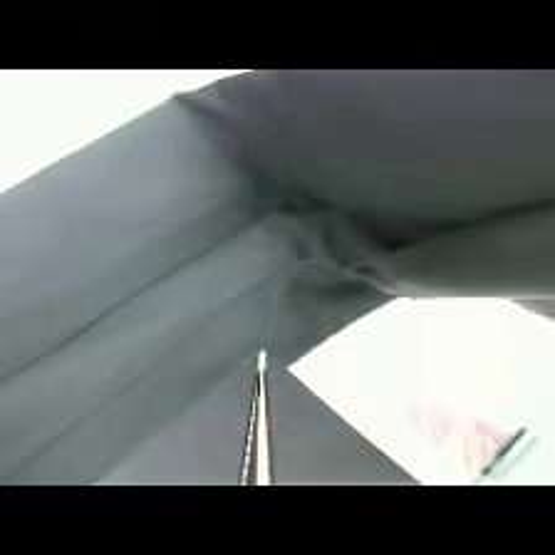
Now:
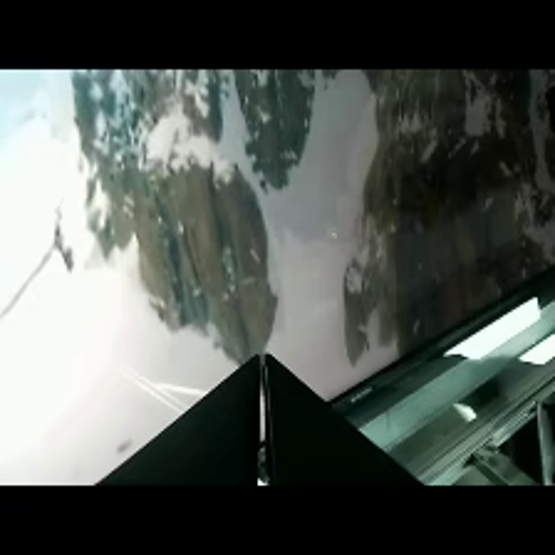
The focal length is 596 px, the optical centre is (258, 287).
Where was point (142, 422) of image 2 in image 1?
out of view
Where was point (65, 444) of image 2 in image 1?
out of view
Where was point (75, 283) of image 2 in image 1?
out of view
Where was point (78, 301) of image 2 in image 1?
out of view
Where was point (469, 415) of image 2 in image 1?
out of view
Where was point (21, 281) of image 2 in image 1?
out of view
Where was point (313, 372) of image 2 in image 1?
out of view
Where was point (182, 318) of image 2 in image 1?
out of view
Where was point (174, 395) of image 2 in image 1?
out of view
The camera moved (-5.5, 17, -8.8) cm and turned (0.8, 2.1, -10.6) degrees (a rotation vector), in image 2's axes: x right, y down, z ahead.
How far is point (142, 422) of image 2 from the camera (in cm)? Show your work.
In image 1: out of view, so can't triangulate
Estimated depth ~ 43.8 cm
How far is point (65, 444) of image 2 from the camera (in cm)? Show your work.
In image 1: out of view, so can't triangulate
Estimated depth ~ 40.8 cm
